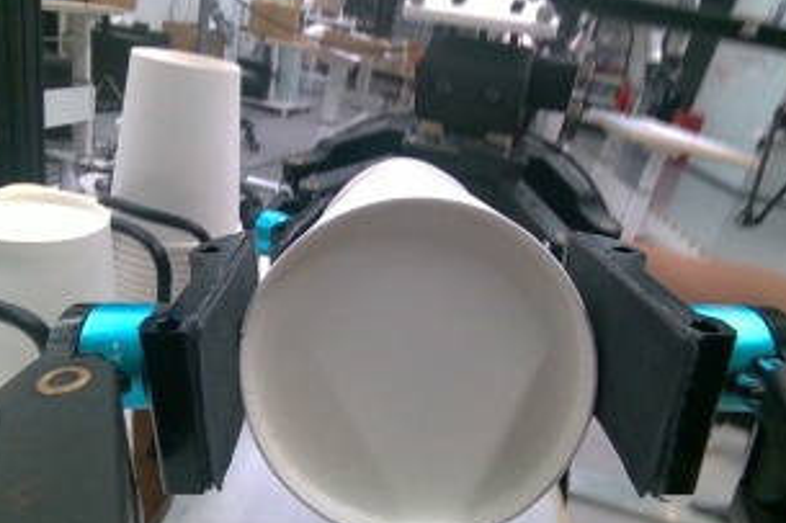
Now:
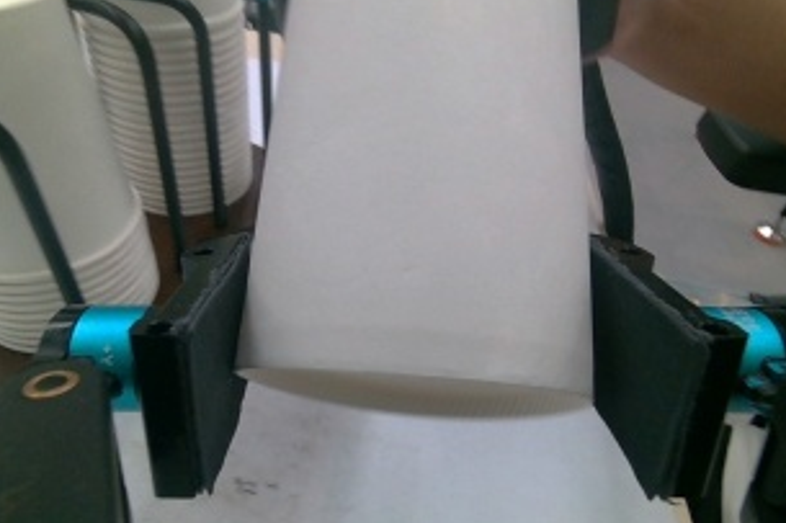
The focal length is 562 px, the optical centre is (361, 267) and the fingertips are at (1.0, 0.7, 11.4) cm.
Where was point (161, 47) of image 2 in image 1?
[175, 260]
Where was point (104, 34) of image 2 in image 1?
[126, 246]
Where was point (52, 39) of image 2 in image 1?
[96, 261]
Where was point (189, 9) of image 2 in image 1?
[204, 234]
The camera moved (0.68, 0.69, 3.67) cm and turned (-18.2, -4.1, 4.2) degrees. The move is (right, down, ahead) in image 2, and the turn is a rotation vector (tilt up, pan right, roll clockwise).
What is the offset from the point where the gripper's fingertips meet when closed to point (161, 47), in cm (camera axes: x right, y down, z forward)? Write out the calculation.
Match in image 1: (175, 260)
Lens distortion: small
Corrected for the turn = (175, 260) rotated by (18.2, 4.1, -4.2) degrees = (204, 90)
Parallax in x = 204 − 161 = 43 px
Pixels from centre = 204 − 361 = -157 px
Depth = (focal length × move right − pixels from centre × move ahead) ÷ parallax = (562 × 0.68 − (-157) × 3.67) ÷ 43 = (382.16 − (-576.19)) ÷ 43 = 958.35 ÷ 43 = 22.3 cm
Right of the camera = (x − centre x) × depth ÷ focal length = (161 − 361) × 22.3 ÷ 562 = -7.9 cm
Down from the camera = (y − centre y) × depth ÷ focal length = (47 − 267) × 22.3 ÷ 562 = -8.7 cm
Offset = (right, down, depth) − fingertips = (-7.9, -8.7, 22.3) − (1.0, 0.7, 11.4) = (-8.9, -9.4, 10.9) cm
Would closing now pinch that exact spot? no
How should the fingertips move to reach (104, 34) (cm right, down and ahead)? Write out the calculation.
Match in image 1: (126, 246)
Lens distortion: small
Corrected for the turn = (126, 246) rotated by (18.2, 4.1, -4.2) degrees = (152, 79)
Parallax in x = 152 − 104 = 48 px
Pixels from centre = 152 − 361 = -209 px
Depth = (focal length × move right − pixels from centre × move ahead) ÷ parallax = (562 × 0.68 − (-209) × 3.67) ÷ 48 = (382.16 − (-767.03)) ÷ 48 = 1149.19 ÷ 48 = 23.9 cm
Right of the camera ≈ -11.1 cm
Down from the camera ≈ -10.1 cm
Offset = (right, down, depth) − fingertips = (-11.1, -10.1, 23.9) − (1.0, 0.7, 11.4) = (-12.1, -10.8, 12.5) cm
Would closing now pinch that exact spot? no
